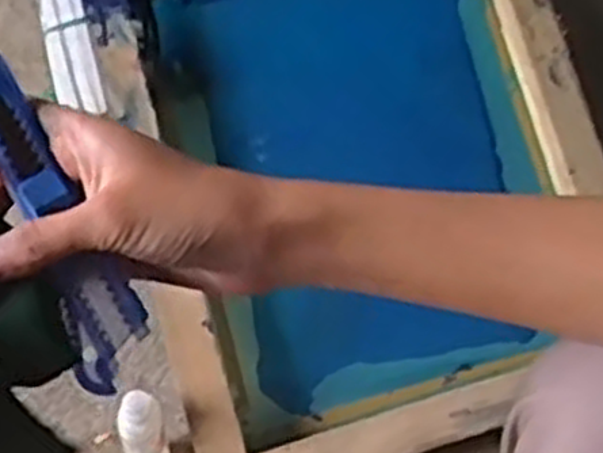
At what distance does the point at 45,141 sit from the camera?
1.253ft

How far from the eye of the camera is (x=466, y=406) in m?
0.758

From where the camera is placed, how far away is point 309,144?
87.3cm

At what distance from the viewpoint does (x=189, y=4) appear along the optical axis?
83.8cm

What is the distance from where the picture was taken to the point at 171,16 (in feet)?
2.738

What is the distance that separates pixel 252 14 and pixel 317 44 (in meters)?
0.062

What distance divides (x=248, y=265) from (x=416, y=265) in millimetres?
61

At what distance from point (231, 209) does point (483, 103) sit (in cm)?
54.3

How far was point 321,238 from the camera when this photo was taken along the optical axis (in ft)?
1.182

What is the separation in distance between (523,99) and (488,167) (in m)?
0.065

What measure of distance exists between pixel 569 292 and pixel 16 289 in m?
0.196

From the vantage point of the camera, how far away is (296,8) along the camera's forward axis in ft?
2.828

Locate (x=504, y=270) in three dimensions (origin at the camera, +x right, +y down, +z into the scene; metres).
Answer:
(0.073, 0.016, 0.355)

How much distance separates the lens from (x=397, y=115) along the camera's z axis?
87.5cm

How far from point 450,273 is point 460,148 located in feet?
1.682

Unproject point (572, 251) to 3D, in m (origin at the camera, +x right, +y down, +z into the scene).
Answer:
(0.095, 0.009, 0.343)

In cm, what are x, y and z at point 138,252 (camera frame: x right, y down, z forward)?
(-5.7, 0.9, 35.7)

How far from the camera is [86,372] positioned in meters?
0.377
